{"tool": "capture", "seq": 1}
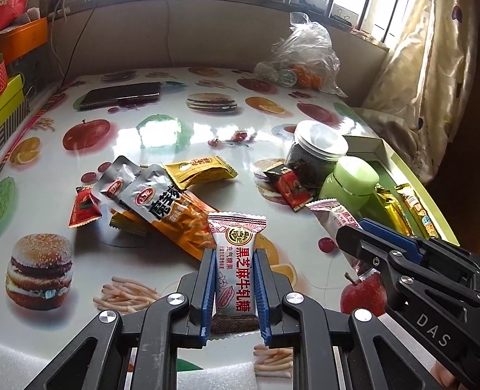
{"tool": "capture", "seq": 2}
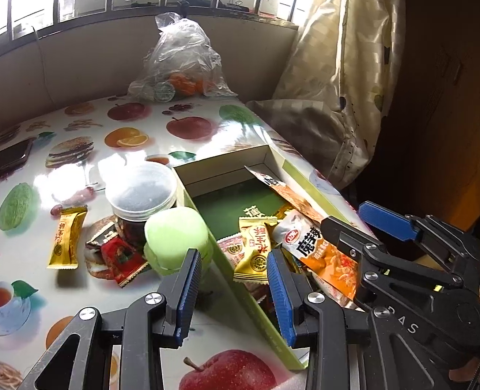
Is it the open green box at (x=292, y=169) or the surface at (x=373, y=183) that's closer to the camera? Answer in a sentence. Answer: Comparing the open green box at (x=292, y=169) and the surface at (x=373, y=183), the smaller distance from the camera belongs to the open green box at (x=292, y=169).
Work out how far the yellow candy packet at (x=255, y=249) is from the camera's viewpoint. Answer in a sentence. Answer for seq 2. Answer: From the look of it, the yellow candy packet at (x=255, y=249) is 7.2 in from the camera.
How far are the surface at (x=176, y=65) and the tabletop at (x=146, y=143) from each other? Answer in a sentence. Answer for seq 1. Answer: The actual distance between the surface at (x=176, y=65) and the tabletop at (x=146, y=143) is close to 15.1 in.
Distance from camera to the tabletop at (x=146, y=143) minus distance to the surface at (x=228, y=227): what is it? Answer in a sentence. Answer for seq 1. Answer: Subtracting the depth of the surface at (x=228, y=227) from that of the tabletop at (x=146, y=143) gives 6.2 in.
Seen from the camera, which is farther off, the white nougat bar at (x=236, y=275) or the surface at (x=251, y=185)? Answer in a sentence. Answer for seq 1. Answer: Of the white nougat bar at (x=236, y=275) and the surface at (x=251, y=185), the more distant from the viewpoint is the surface at (x=251, y=185).
